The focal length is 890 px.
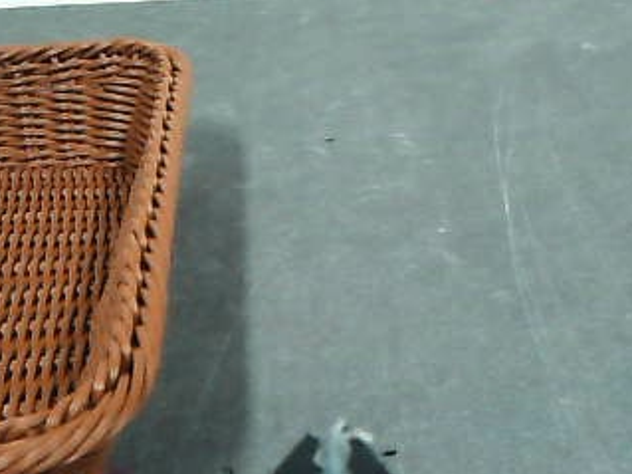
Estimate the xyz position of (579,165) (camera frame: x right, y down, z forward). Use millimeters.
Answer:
(134, -36, 454)

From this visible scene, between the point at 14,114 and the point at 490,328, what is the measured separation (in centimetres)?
25.3

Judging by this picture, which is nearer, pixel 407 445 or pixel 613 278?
pixel 407 445

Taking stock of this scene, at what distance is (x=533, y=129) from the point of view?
49.3 centimetres

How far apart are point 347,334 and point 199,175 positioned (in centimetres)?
15.2

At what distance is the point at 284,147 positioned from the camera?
1.593ft

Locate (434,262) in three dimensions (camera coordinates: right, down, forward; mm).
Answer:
(51, 11, 385)

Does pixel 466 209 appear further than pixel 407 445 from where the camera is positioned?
Yes

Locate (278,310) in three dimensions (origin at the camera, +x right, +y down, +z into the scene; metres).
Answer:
(-0.015, 0.030, 0.360)

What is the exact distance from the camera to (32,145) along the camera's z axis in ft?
1.471

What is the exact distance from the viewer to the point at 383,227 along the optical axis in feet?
1.353

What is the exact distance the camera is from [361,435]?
0.298 metres

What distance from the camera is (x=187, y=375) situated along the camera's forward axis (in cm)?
32.6

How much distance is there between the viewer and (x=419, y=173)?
455 mm

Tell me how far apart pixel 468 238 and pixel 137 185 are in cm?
15.8

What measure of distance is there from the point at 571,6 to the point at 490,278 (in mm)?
371

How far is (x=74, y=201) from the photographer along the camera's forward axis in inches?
16.82

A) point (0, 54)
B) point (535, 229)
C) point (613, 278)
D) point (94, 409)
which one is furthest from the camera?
point (0, 54)

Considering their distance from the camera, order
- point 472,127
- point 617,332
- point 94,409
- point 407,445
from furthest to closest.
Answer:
point 472,127 → point 617,332 → point 407,445 → point 94,409

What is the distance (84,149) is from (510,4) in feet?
1.218

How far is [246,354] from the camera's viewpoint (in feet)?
1.105

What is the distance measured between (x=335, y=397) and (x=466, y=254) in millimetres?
107

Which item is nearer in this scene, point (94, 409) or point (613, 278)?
point (94, 409)
